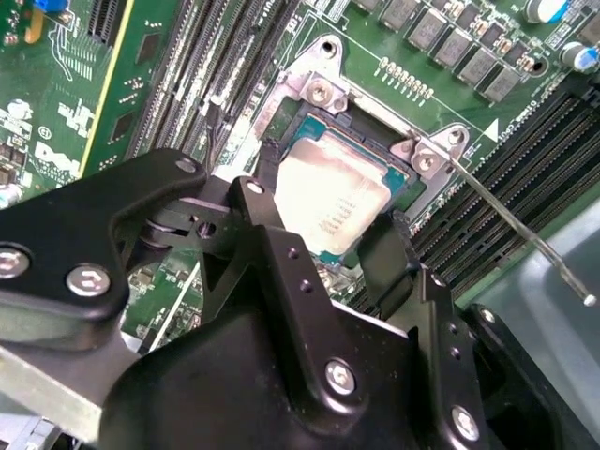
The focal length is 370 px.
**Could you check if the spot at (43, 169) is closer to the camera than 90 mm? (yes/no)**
no

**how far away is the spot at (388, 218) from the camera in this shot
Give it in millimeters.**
145 mm

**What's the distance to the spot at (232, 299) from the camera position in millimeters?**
93 mm

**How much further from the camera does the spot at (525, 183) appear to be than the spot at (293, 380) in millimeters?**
79 mm

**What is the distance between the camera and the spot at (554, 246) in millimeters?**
155 mm

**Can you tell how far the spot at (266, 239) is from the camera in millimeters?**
85 mm

